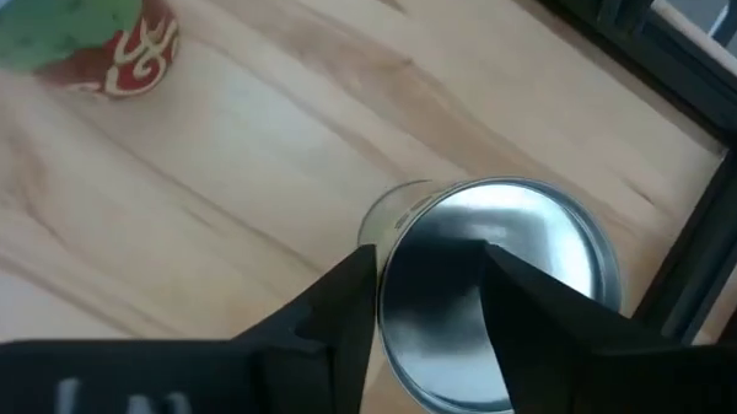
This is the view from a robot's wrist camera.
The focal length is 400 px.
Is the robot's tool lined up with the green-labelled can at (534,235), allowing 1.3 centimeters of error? No.
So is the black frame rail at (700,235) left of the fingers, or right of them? To reach the black frame rail at (700,235), the hand has to go right.
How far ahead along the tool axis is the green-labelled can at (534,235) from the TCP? Projected onto the approach axis, the distance from the fingertips to the green-labelled can at (534,235) comes to 0.6 centimeters.
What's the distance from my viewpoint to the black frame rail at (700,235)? The black frame rail at (700,235) has a depth from the camera of 21.6 centimeters.
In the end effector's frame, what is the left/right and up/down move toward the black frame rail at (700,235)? Aligning the claw with the black frame rail at (700,235) in the gripper's frame takes 15.9 centimeters to the right and 4.2 centimeters down.
